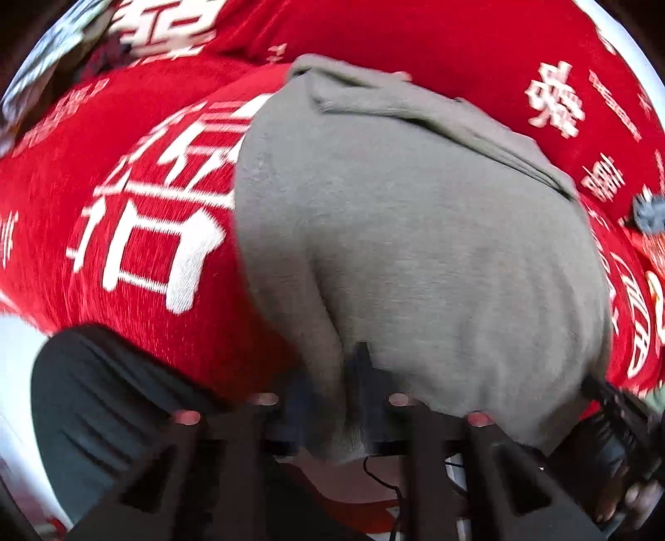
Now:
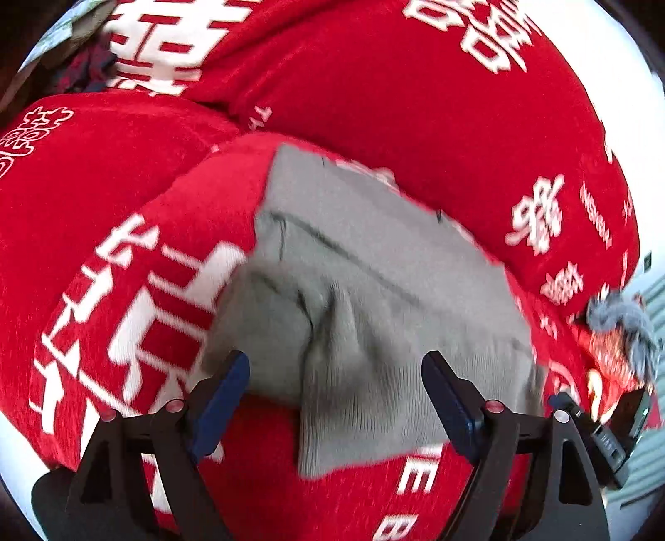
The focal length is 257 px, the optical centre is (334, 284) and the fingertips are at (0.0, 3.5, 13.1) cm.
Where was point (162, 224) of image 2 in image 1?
[205, 102]
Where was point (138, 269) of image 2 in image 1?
[188, 119]
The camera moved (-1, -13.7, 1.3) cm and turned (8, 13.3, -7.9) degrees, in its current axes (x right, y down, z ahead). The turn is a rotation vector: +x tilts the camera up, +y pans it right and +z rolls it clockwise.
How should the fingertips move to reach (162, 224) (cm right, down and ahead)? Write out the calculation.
Match in image 1: (205, 102)
Lens distortion: too large to triangulate
Depth ≈ 17.8 cm
Right of the camera ≈ -14.7 cm
Down from the camera ≈ -5.1 cm
Offset = (right, down, depth) - fingertips = (-14.7, -5.1, 17.8) - (0.0, 3.5, 13.1) = (-14.7, -8.6, 4.7) cm
Between the fingers? no
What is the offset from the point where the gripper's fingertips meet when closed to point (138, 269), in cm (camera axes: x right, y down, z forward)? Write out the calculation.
Match in image 1: (188, 119)
Lens distortion: too large to triangulate
Depth ≈ 14.5 cm
Right of the camera ≈ -14.2 cm
Down from the camera ≈ -1.1 cm
Offset = (right, down, depth) - fingertips = (-14.2, -1.1, 14.5) - (0.0, 3.5, 13.1) = (-14.2, -4.6, 1.4) cm
Between the fingers? no
